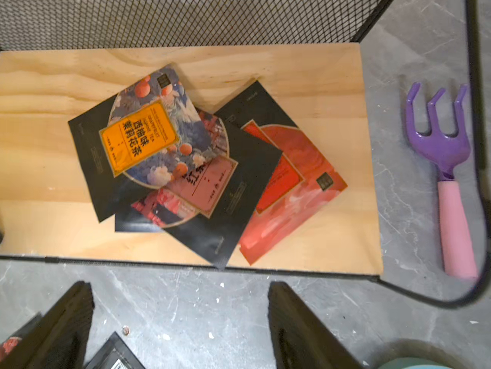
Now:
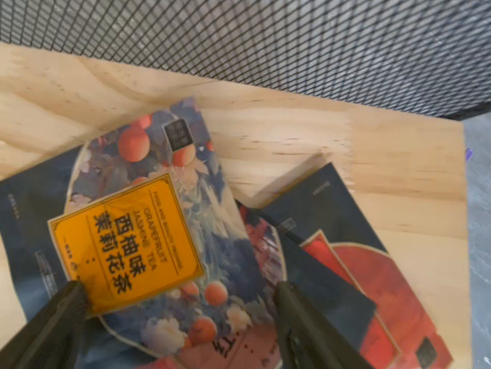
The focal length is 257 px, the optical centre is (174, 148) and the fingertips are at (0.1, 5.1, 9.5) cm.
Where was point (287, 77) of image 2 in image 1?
[233, 37]
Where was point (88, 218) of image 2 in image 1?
[119, 125]
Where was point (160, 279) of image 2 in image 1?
[156, 145]
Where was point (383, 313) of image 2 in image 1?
[292, 159]
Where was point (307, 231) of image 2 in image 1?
[244, 121]
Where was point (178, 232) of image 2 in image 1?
[165, 123]
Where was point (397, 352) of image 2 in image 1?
[301, 179]
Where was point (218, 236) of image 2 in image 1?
[186, 122]
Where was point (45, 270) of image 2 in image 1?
[95, 157]
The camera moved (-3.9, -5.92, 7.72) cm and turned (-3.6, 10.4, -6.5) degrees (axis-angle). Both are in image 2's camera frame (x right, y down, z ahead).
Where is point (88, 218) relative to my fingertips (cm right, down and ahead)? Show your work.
In image 1: (119, 125)
Lens distortion: small
Without the rotation = (119, 125) rotated by (3.6, -10.4, 6.5) degrees = (71, 98)
Parallax in y = 98 − 218 = -120 px
Pixels from centre = 98 − 148 = -50 px
Depth = (focal length × move down − pixels from centre × move ahead) / parallax = (257 × (-5.92) − (-50) × 7.72) / (-120) = (-1521.44 − (-386)) / (-120) = -1135.44 / (-120) = 9.5 cm
Right of the camera ≈ -3.2 cm
Down from the camera ≈ 2.4 cm
Offset = (right, down, depth) − fingertips = (-3.2, 2.4, 9.5) − (0.1, 5.1, 9.5) = (-3.3, -2.7, 0.0) cm
Is that point where the fingertips would close? no
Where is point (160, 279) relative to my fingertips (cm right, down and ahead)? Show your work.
In image 1: (156, 145)
Lens distortion: small
Without the rotation = (156, 145) rotated by (3.6, -10.4, 6.5) degrees = (109, 124)
Parallax in y = 124 − 279 = -155 px
Pixels from centre = 124 − 148 = -24 px
Depth = (focal length × move down − pixels from centre × move ahead) / parallax = (257 × (-5.92) − (-24) × 7.72) / (-155) = (-1521.44 − (-185.28)) / (-155) = -1336.16 / (-155) = 8.6 cm
Right of the camera ≈ -0.5 cm
Down from the camera ≈ 4.1 cm
Offset = (right, down, depth) − fingertips = (-0.5, 4.1, 8.6) − (0.1, 5.1, 9.5) = (-0.6, -1.0, -0.9) cm
Is that point where the fingertips would close? maybe
